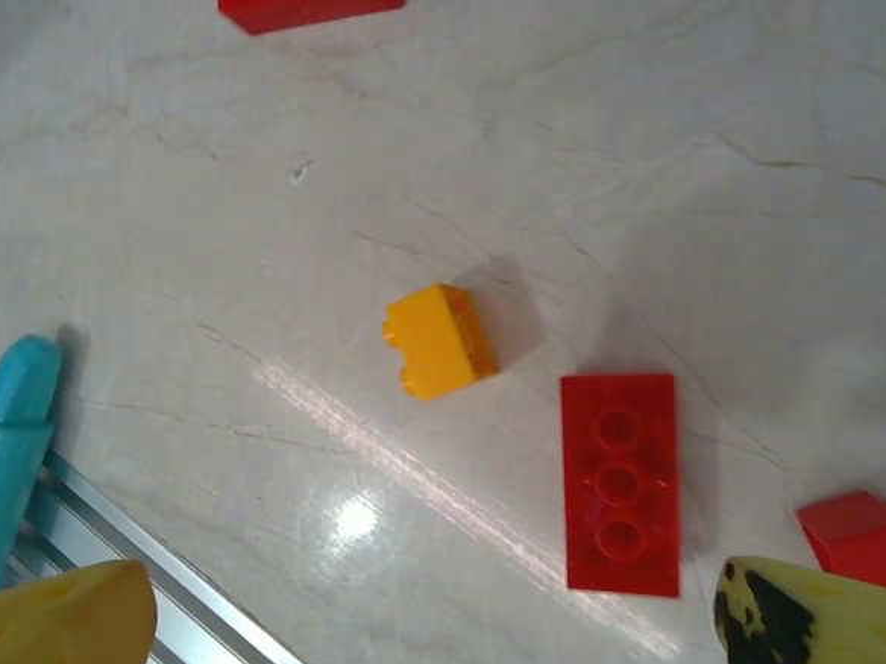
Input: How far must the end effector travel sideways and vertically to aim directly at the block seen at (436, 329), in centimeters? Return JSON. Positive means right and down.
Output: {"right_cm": 0.2, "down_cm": -0.3}
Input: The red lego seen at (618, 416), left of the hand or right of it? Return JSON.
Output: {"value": "right"}
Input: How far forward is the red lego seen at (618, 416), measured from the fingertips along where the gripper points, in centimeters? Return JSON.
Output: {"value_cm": 7.9}
